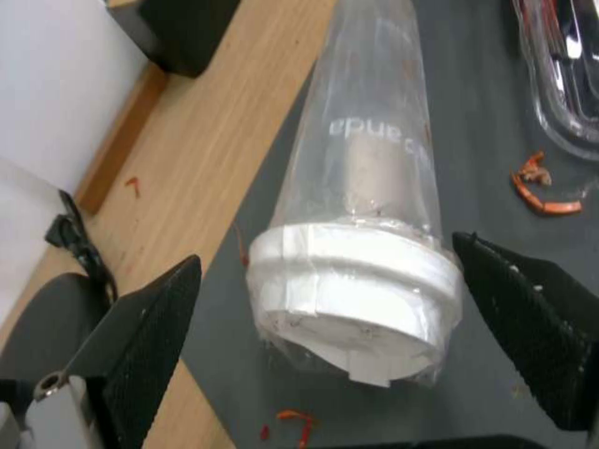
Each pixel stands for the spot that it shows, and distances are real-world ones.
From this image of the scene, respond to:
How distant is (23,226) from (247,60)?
0.938 feet

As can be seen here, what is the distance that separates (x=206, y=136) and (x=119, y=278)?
0.463 feet

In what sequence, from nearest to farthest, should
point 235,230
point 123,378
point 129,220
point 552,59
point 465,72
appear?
point 123,378, point 552,59, point 465,72, point 235,230, point 129,220

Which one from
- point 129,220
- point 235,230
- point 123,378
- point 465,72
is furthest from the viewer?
point 129,220

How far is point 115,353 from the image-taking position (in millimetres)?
70

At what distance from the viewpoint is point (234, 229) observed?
10.02 inches

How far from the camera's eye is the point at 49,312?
0.978 feet

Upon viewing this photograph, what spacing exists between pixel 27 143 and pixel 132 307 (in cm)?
33.6

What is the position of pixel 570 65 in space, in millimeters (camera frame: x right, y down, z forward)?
(136, -62, 150)

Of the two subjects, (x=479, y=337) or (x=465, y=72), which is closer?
(x=479, y=337)

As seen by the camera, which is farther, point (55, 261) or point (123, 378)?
point (55, 261)

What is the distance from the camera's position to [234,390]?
0.213 metres

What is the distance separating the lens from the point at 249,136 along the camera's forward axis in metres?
0.278

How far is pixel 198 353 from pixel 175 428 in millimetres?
43

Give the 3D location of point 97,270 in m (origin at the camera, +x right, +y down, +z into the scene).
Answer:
(-0.201, 0.030, 0.300)

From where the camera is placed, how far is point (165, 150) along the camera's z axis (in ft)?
1.091

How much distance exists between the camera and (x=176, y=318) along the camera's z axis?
0.313 ft

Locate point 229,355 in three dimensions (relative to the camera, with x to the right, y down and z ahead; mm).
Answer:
(-51, 69, 223)

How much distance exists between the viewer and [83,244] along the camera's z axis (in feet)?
1.063

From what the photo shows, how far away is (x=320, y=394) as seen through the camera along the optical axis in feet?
0.609

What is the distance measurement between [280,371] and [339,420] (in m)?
0.045

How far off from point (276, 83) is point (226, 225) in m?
0.109

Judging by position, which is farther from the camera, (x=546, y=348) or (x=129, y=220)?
(x=129, y=220)
